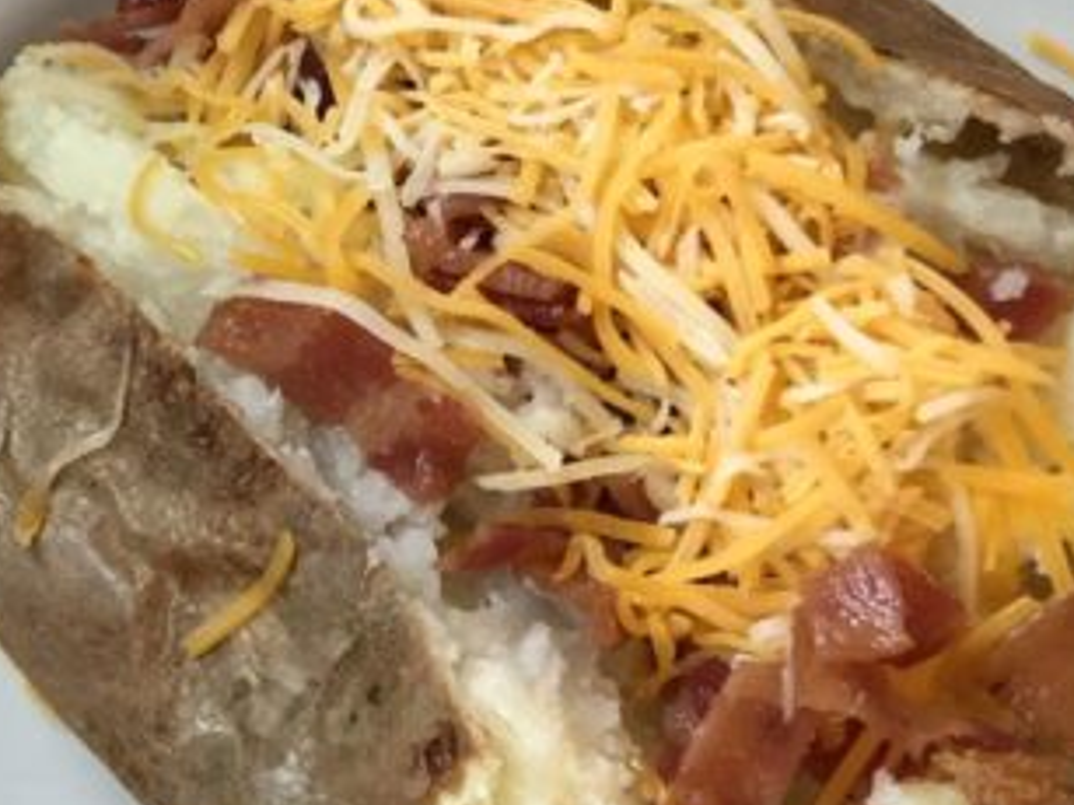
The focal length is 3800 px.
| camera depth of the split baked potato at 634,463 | 37.4 centimetres |
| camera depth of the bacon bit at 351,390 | 38.1 centimetres |
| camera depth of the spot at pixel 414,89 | 39.1 centimetres |
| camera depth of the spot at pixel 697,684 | 37.7 centimetres |
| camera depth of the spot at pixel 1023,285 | 39.1 centimetres |
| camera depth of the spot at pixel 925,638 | 37.1 centimetres |
